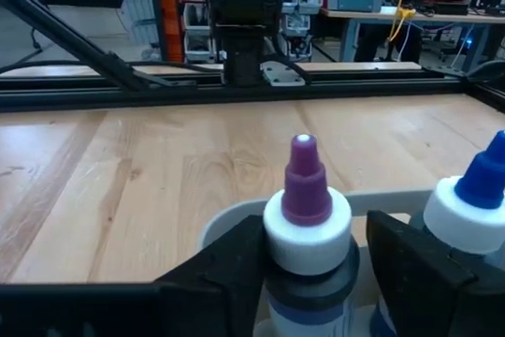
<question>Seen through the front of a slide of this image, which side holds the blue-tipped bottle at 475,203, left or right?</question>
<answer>Right</answer>
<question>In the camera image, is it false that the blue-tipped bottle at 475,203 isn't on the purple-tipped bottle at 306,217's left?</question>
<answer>No</answer>
